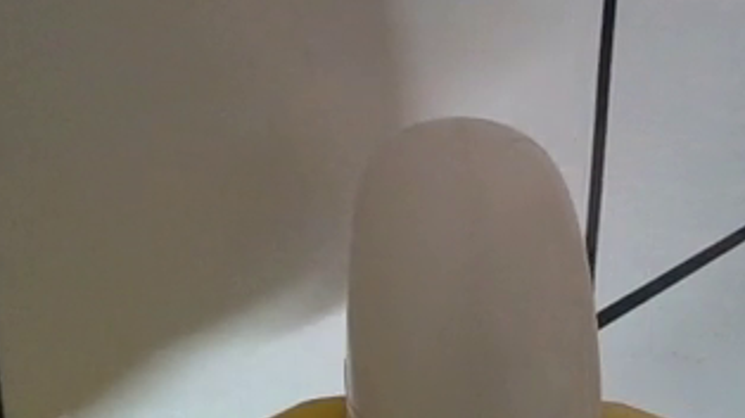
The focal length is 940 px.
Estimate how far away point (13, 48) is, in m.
0.08
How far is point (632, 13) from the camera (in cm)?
15.5
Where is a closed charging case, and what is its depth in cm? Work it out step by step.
Pixel: (468, 343)
Endpoints: (347, 395), (599, 395)
Span in pixels = 599 - 347 = 252 px
Physical span ≈ 1.9 cm
Depth = focal length × physical span / span in pixels = 940 × 1.9 / 252 = 7.1 cm
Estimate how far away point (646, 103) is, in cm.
16.5
